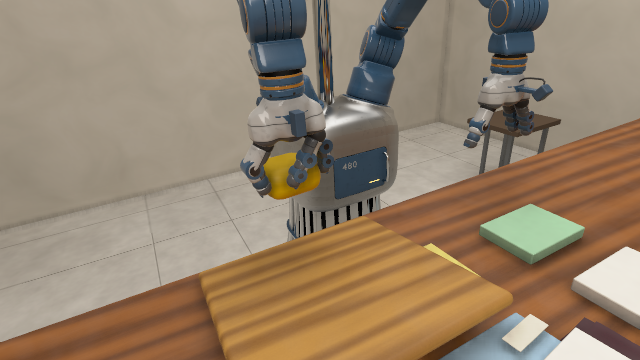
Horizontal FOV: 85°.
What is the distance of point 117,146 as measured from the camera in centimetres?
235.4

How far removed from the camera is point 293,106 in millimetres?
455

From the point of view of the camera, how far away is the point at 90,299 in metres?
1.614

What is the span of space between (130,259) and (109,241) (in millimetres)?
276

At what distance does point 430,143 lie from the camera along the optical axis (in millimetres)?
3140

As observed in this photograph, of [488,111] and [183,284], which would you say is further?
[488,111]

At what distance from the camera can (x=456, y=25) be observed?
3.202 metres

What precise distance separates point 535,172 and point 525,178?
0.048 metres

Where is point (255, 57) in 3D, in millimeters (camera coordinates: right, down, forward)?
(-79, -150, 432)

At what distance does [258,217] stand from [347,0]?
182.3 cm

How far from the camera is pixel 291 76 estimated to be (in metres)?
0.439

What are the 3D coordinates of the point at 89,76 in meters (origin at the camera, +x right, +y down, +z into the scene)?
(-1.402, -0.630, 2.144)

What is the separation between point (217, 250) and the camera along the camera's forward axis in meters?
1.894

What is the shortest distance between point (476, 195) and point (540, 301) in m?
0.308

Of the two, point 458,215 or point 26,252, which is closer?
point 458,215

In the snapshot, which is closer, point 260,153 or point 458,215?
point 260,153

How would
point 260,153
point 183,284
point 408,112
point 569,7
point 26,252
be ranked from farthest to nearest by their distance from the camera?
1. point 408,112
2. point 569,7
3. point 26,252
4. point 183,284
5. point 260,153

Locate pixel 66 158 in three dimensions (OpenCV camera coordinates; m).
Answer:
(-1.613, -0.137, 2.242)

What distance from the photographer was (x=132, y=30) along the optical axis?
2.162 meters

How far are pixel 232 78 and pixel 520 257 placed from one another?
92.85 inches

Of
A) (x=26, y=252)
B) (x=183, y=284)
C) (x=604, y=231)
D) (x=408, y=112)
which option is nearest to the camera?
(x=183, y=284)

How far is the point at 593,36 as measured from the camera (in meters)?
2.299

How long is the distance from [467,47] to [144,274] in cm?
308.9
